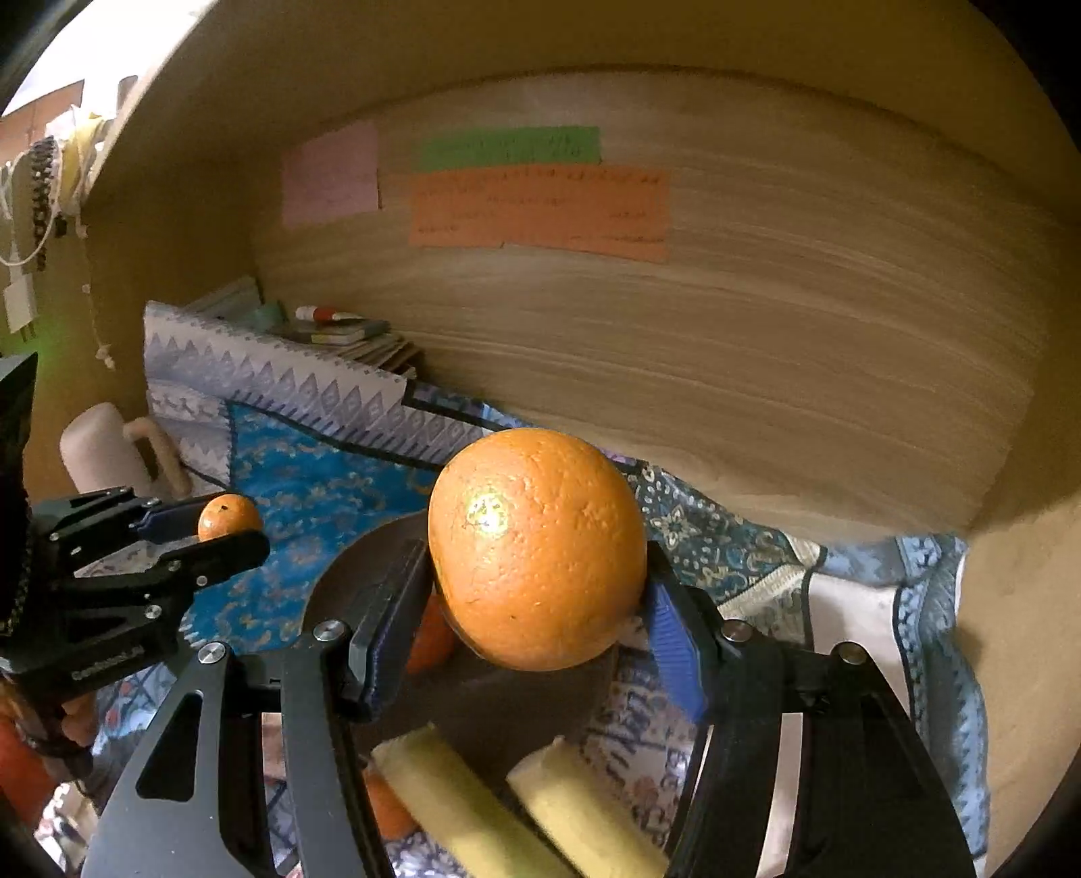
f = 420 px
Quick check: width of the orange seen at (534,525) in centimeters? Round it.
I'd put it at 5 centimeters.
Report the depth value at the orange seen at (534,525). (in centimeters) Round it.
It's about 8 centimeters away.
